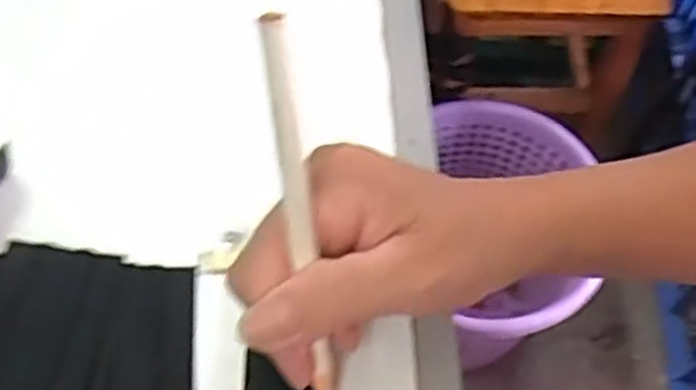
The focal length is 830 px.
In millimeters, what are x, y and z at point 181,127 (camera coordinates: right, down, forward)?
(-76, -31, 384)

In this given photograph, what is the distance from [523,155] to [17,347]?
0.750 m

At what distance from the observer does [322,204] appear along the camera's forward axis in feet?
0.905

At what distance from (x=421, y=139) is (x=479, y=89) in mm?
588

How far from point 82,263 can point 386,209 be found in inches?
5.28

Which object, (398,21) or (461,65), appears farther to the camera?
(461,65)

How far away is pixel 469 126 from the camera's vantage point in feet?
3.170

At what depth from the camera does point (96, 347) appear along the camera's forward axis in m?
0.321

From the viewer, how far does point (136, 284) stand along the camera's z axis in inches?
13.31

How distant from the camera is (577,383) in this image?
3.466ft

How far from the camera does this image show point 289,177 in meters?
0.268

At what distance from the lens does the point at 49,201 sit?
358 millimetres

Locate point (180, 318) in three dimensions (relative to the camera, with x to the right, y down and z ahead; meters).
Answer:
(-0.067, 0.050, 0.335)

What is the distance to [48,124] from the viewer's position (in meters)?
0.373

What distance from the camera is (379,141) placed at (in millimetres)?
422

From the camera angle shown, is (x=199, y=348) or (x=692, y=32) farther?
(x=692, y=32)

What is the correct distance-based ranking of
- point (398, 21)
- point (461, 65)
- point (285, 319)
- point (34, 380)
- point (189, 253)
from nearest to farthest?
point (285, 319) < point (34, 380) < point (189, 253) < point (398, 21) < point (461, 65)

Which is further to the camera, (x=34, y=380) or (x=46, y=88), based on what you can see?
(x=46, y=88)

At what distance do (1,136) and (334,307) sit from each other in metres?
0.189

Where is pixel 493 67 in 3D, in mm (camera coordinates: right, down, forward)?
(205, -180, 1171)

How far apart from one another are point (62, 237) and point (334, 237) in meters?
0.135

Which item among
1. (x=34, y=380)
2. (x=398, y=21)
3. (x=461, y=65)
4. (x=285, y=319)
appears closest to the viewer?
(x=285, y=319)

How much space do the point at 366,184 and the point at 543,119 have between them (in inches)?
26.95
